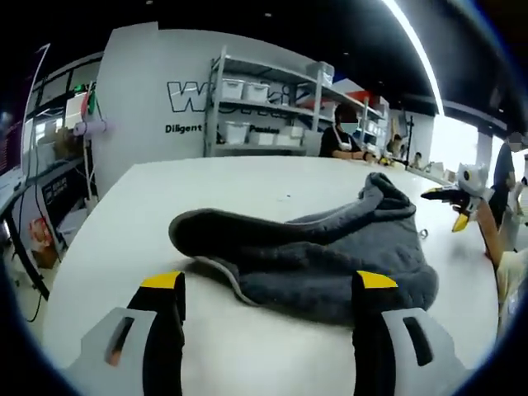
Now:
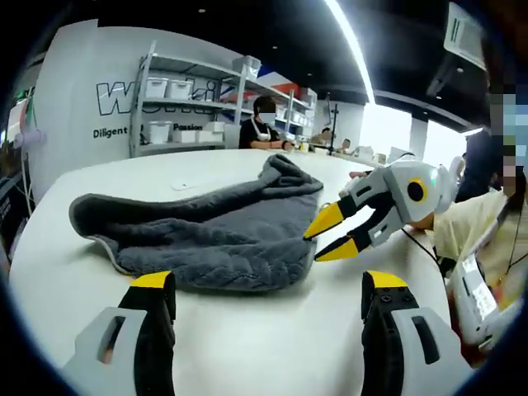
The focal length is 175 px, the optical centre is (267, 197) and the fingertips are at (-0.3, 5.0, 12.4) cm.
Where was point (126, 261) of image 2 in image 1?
[256, 293]
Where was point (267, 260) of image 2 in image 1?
[409, 293]
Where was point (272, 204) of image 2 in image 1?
[381, 227]
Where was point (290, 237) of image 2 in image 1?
[409, 266]
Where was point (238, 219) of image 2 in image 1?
[359, 244]
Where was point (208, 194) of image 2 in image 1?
[328, 214]
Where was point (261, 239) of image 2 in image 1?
[391, 269]
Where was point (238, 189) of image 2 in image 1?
[357, 210]
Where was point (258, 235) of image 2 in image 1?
[384, 264]
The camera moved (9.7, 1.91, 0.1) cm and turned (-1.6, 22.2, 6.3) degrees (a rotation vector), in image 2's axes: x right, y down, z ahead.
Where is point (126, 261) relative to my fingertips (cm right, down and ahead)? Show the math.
In image 1: (256, 293)
Lens distortion: too large to triangulate
Depth by eye ≈ 13.5 cm
Right of the camera ≈ -15.3 cm
Down from the camera ≈ 7.0 cm
From the fingertips = (right, down, depth) − fingertips = (-15.3, 7.0, 13.5) − (-0.3, 5.0, 12.4) = (-15.0, 2.0, 1.1) cm
Between the fingers? no
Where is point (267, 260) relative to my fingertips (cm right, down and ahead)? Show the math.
In image 1: (409, 293)
Lens distortion: too large to triangulate
Depth by eye ≈ 15.7 cm
Right of the camera ≈ 0.1 cm
Down from the camera ≈ 5.9 cm
From the fingertips = (right, down, depth) − fingertips = (0.1, 5.9, 15.7) − (-0.3, 5.0, 12.4) = (0.4, 0.9, 3.3) cm
Between the fingers? no
